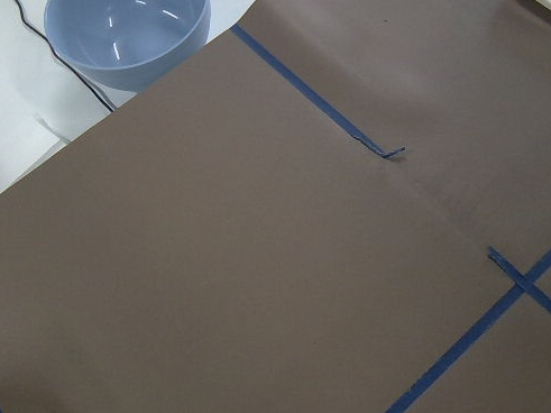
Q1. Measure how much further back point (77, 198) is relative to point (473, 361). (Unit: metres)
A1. about 0.112 metres

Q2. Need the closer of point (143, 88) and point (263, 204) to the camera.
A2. point (263, 204)

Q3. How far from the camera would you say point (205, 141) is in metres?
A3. about 0.525 metres

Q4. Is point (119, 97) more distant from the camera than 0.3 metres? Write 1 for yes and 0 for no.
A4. 1

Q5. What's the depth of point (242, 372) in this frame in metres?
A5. about 0.427 metres

